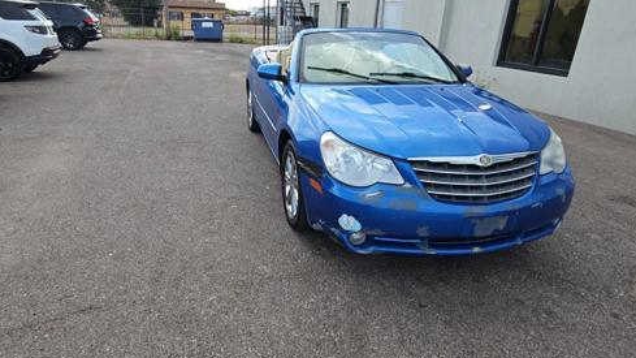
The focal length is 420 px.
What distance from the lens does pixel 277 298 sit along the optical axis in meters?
2.44

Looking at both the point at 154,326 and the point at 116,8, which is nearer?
the point at 154,326

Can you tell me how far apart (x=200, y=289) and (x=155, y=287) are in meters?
0.28

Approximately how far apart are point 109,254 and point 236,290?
3.23 ft

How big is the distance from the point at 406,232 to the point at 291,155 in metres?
1.18

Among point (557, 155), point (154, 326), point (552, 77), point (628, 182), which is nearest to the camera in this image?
point (154, 326)

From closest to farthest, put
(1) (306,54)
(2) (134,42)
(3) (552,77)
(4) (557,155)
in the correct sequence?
(4) (557,155)
(1) (306,54)
(3) (552,77)
(2) (134,42)

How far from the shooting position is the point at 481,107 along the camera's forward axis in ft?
9.59

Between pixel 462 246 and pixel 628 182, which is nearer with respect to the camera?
pixel 462 246

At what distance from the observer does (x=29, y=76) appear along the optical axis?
388 inches

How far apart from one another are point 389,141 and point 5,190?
3504 millimetres

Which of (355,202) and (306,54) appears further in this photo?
(306,54)

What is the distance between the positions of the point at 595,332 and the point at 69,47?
725 inches

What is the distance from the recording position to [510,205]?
230 cm

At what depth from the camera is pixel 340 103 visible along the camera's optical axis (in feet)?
9.40

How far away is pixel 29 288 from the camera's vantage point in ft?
7.99

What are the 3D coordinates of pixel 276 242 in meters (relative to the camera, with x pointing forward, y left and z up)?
(3.04, 0.30, -0.46)

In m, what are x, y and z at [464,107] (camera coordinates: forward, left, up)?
(2.87, -1.00, 0.49)

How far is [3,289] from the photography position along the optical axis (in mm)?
2420

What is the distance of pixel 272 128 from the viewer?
3879 mm

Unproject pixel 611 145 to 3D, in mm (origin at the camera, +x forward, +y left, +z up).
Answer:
(6033, -4172, 479)

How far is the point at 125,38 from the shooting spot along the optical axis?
25309 millimetres

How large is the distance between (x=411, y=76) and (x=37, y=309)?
310 centimetres
